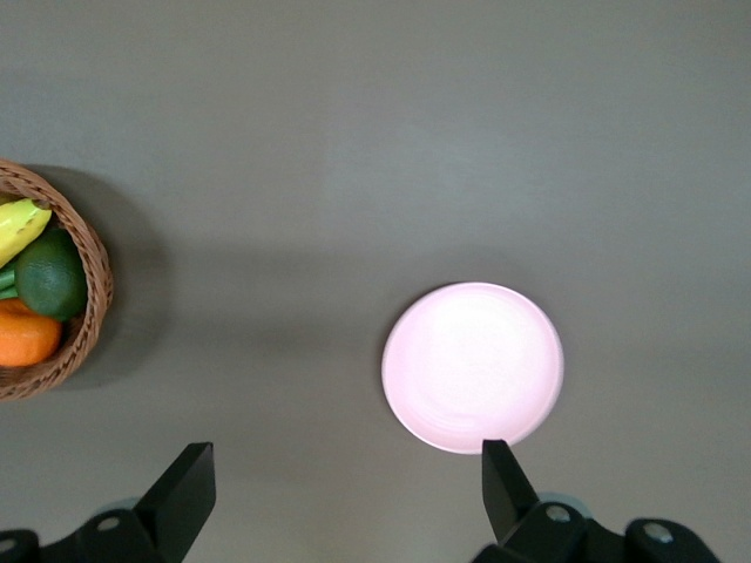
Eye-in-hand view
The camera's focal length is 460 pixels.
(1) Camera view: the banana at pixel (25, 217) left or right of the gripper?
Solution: left
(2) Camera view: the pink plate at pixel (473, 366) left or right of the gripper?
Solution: right
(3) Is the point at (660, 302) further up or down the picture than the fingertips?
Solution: up
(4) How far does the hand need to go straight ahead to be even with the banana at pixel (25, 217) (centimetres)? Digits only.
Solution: 25
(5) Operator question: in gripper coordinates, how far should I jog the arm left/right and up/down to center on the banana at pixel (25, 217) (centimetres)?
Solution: 30 to the left, then 9 up
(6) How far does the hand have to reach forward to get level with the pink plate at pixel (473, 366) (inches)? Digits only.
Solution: 13
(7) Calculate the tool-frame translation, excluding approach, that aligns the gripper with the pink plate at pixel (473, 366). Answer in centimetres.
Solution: 12 to the right, then 7 down
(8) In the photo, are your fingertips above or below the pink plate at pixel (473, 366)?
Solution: below
